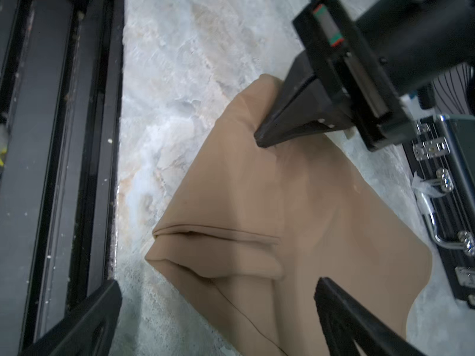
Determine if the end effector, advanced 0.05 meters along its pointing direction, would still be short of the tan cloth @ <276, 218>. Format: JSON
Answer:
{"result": true}
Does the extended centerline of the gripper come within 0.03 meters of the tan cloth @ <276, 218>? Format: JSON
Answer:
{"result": false}
